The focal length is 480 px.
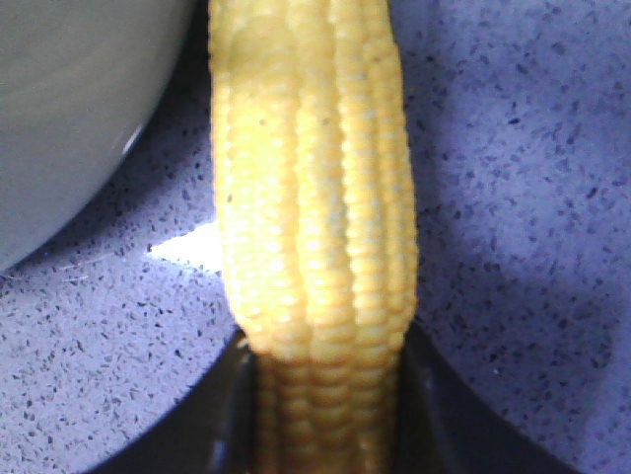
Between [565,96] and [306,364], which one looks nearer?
[306,364]

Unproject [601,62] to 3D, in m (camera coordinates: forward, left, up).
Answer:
(0.127, -0.074, 0.043)

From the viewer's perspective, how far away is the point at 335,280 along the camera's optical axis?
8.9 cm

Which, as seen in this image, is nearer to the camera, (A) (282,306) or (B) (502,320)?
(A) (282,306)

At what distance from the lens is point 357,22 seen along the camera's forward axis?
0.09m

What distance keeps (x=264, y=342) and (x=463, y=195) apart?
0.243 ft

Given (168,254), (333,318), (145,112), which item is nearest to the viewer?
(333,318)

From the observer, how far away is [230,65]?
0.314ft

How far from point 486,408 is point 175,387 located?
11.2 centimetres

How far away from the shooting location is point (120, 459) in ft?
0.21

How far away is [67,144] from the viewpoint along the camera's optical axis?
0.11m

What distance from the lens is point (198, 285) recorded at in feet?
0.50

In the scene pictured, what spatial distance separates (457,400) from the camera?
0.07 m

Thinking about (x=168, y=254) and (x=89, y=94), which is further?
(x=168, y=254)

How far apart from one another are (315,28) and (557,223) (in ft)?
0.28

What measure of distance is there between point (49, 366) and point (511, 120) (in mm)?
166

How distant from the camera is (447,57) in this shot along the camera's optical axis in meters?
0.13

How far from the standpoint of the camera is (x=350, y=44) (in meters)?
0.09

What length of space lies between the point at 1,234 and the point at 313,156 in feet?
0.27

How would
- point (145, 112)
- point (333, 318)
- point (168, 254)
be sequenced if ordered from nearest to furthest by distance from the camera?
1. point (333, 318)
2. point (145, 112)
3. point (168, 254)

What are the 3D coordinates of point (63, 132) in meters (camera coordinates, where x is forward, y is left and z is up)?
(0.108, 0.057, 0.021)

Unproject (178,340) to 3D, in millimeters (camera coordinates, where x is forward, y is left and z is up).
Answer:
(155, 45, -36)
